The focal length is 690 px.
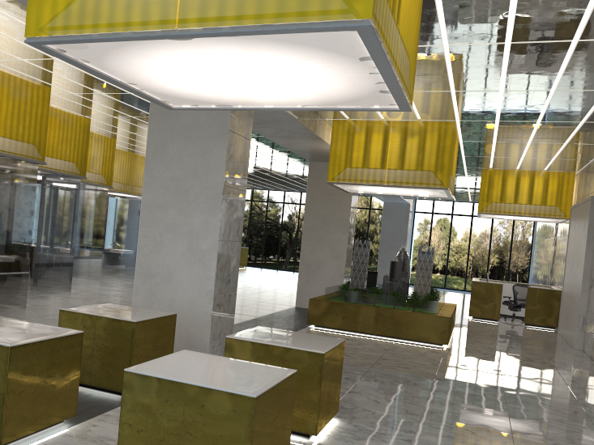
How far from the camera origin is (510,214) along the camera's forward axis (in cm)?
2971

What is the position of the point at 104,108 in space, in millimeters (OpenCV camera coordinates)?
(-5643, -3459, 20226)

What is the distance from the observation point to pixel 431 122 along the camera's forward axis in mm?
19690

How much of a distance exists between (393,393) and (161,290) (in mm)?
4407

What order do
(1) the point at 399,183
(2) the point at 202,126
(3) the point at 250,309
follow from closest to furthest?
1. (2) the point at 202,126
2. (1) the point at 399,183
3. (3) the point at 250,309

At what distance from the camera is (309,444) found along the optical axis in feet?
29.1

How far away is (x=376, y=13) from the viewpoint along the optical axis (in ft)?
18.2

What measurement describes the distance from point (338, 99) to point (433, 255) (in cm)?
1475

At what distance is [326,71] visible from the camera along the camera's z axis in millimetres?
6934

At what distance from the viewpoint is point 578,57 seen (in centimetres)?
1300

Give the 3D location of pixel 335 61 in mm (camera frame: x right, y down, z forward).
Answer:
(323, -1440, 6519)

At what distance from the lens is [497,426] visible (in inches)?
450

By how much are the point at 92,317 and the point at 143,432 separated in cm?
381

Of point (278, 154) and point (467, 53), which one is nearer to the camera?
point (467, 53)

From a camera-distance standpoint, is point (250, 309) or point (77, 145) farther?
point (250, 309)

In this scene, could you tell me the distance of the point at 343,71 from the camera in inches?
272

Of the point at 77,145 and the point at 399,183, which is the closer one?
the point at 399,183

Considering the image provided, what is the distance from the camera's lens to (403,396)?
12654 millimetres

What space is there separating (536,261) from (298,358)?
1516 inches

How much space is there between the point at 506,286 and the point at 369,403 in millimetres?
22275

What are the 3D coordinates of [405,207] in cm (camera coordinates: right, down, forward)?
(664, -94, 4794)

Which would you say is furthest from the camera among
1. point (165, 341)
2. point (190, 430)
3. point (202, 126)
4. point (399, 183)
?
point (399, 183)

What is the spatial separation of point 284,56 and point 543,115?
13341 mm
